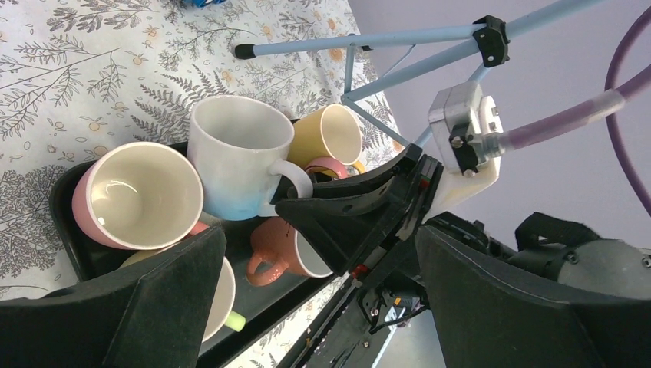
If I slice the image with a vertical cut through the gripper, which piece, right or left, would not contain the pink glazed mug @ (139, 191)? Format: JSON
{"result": "right"}
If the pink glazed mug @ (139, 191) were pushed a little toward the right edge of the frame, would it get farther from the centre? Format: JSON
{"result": "no"}
